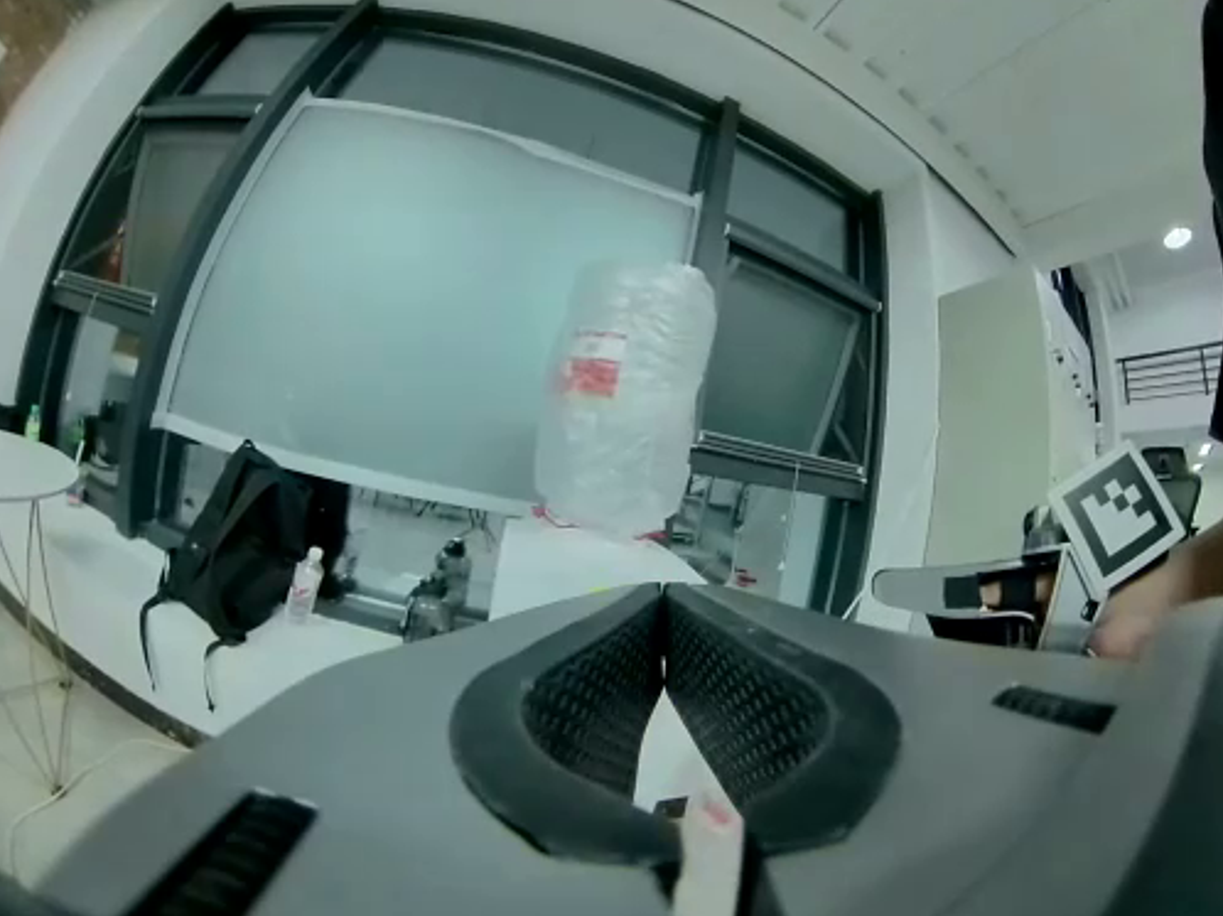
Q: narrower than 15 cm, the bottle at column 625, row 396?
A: no
